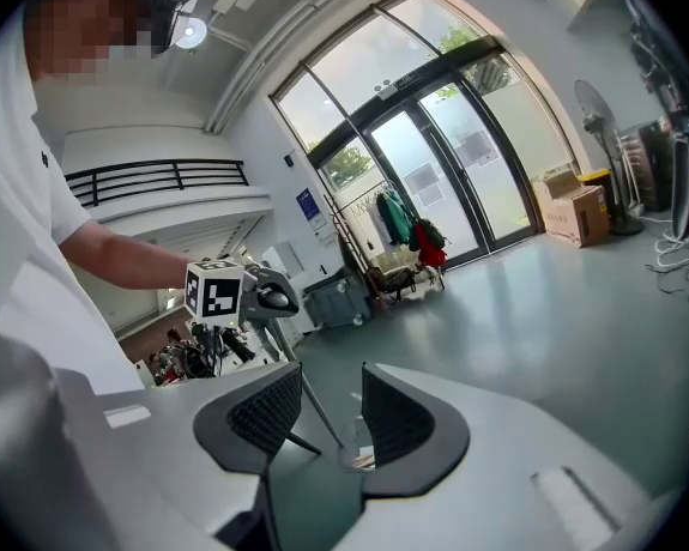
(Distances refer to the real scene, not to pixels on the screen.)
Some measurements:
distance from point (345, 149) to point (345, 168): 0.29 m
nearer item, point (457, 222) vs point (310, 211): point (457, 222)
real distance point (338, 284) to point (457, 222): 1.76 m
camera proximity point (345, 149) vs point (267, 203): point (345, 149)
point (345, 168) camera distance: 2.48 m
